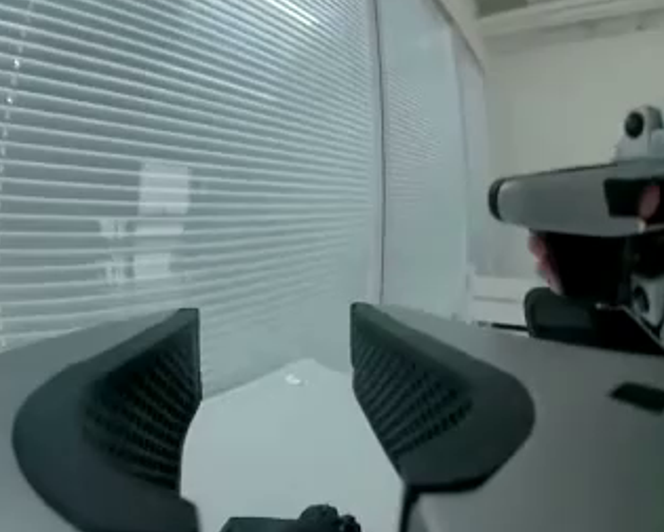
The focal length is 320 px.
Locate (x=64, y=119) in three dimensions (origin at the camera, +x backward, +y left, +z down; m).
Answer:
(-0.299, 0.355, -0.173)

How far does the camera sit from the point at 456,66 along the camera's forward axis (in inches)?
65.02

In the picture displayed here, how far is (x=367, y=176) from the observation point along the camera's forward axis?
938mm

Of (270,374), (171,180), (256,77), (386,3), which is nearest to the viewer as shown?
(171,180)

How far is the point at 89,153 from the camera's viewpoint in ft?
1.12

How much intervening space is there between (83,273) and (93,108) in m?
0.24

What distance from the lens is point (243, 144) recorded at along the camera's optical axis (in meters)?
0.56

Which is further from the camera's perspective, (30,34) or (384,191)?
(384,191)

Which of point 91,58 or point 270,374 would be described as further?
point 270,374

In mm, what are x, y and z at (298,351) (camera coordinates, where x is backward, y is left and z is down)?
(-798, 79, 210)

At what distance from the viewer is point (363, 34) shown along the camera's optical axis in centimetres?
84.1

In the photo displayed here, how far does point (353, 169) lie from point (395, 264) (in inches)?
15.66

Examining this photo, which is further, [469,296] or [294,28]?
[469,296]

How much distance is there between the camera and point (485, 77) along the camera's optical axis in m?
2.48

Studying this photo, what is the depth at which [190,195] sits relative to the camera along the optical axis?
48.8cm

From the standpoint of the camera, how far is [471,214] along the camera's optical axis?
1.94 metres

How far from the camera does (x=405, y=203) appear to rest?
1.15m

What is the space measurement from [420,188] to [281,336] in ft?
2.73

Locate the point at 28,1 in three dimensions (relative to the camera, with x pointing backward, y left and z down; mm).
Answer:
(-201, 398, -318)

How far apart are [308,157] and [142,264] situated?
44.1 cm

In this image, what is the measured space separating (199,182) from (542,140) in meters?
3.03

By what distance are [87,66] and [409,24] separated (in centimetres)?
130.4

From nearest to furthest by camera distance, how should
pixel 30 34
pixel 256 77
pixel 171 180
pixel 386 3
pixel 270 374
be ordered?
pixel 30 34 → pixel 171 180 → pixel 256 77 → pixel 270 374 → pixel 386 3
